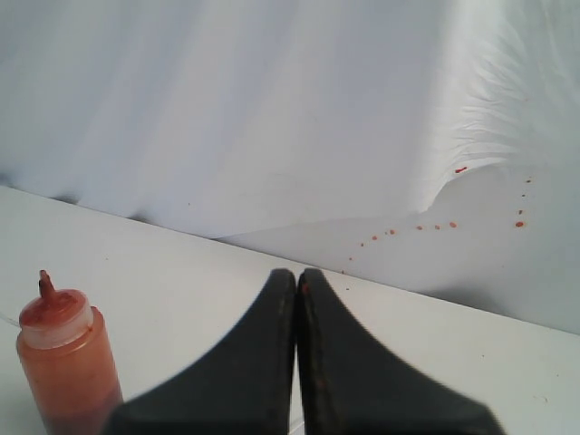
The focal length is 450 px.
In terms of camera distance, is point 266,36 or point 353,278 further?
point 353,278

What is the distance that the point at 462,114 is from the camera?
0.514 meters

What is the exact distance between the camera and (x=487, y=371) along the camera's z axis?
548 mm

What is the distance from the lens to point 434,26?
18.95 inches

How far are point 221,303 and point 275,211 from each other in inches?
6.57

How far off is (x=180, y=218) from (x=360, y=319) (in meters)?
0.387

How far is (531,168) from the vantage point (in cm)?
54.4

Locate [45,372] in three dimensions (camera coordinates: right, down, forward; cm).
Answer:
(-20.2, 14.5, 37.4)

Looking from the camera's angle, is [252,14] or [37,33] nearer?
[252,14]

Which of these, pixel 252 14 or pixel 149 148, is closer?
pixel 252 14

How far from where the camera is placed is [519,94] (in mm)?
504

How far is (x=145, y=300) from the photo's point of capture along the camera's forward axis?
0.670 metres

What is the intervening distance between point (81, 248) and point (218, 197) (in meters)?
0.267

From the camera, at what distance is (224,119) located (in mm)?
695

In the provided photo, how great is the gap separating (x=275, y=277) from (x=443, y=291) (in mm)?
623

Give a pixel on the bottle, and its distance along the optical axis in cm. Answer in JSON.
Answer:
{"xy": [66, 370], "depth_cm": 37.8}

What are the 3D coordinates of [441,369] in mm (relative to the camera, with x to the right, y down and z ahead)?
(187, 209, 551)

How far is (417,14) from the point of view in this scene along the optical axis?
1.600ft
